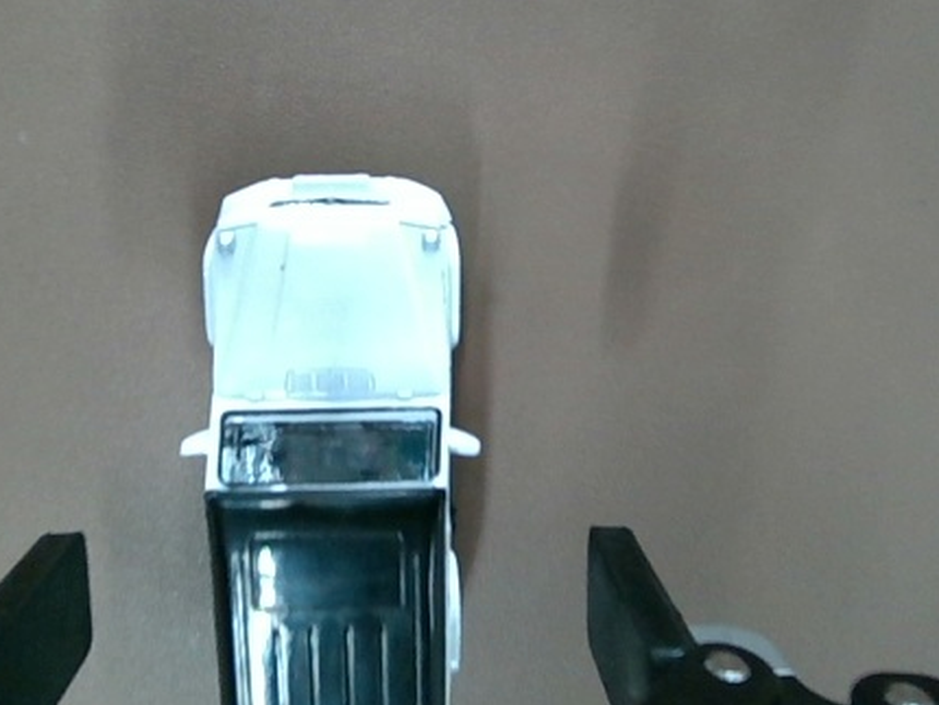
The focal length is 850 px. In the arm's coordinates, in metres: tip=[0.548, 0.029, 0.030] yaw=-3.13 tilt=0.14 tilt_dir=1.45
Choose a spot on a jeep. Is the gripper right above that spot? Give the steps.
Jeep: pixel (328, 441)
Where the gripper would land: (342, 549)
Gap right in the picture ≈ -0.001 m
Gap up in the picture ≈ 0.026 m
Picture right, in the arm's axes = (cos(yaw), sin(yaw)) = (cos(-3.13), sin(-3.13)) = (-1.000, -0.012)
Picture up, in the arm's axes = (-sin(yaw), cos(yaw)) = (0.012, -1.000)
Move = gap right × picture right + gap up × picture up = -0.001 × (-1.000, -0.012) + 0.026 × (0.012, -1.000) = (0.001, -0.026) m
Goal = tip + move = (0.548, 0.029) + (0.001, -0.026) = (0.549, 0.003) m
Length of the move = √(0.001² + (-0.026)²) = 0.026 m
Lined up (within 0.02 m)? 0.026 ≥ 0.02, so no
